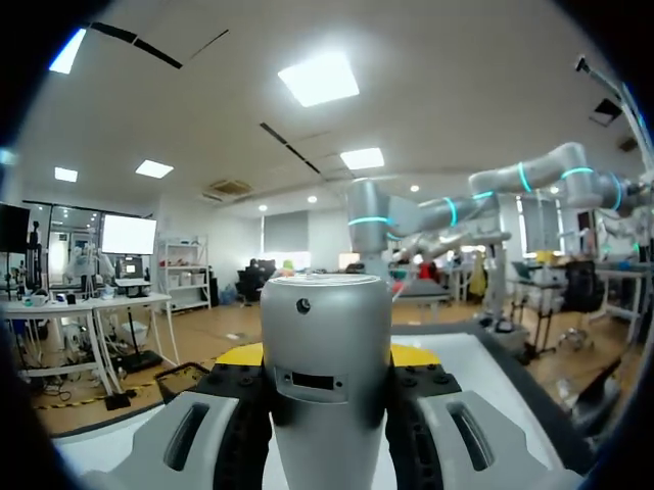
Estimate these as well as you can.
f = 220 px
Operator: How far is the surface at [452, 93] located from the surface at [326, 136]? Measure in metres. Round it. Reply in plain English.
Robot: approx 1.7 m
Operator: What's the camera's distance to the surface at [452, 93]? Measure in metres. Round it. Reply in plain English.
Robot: It's about 1.5 m away.
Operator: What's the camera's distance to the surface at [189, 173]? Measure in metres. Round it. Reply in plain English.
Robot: The surface at [189, 173] sits about 3.0 m away.
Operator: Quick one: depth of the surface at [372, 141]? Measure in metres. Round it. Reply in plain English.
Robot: Close to 2.7 m.
